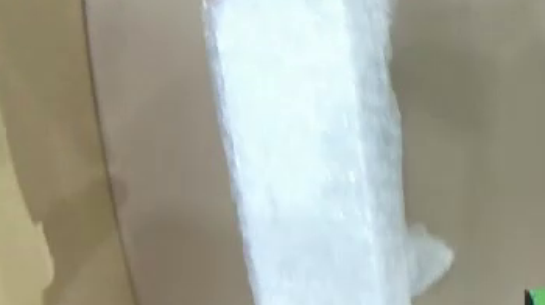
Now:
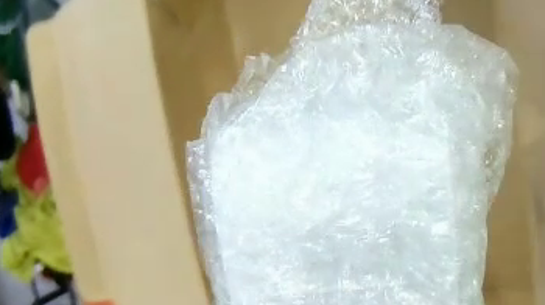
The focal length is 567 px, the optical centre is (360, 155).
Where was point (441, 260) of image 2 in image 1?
moved
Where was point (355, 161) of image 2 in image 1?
moved
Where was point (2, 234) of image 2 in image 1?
out of view
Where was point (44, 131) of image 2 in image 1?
out of view
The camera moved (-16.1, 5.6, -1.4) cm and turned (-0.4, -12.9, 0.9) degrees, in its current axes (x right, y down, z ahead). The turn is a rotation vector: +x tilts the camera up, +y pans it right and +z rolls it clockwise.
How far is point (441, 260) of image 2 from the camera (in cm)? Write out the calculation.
In image 1: it moved, so can't triangulate
Estimated depth ≈ 10.2 cm
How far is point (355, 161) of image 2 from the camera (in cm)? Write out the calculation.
In image 1: it moved, so can't triangulate
Estimated depth ≈ 10.0 cm
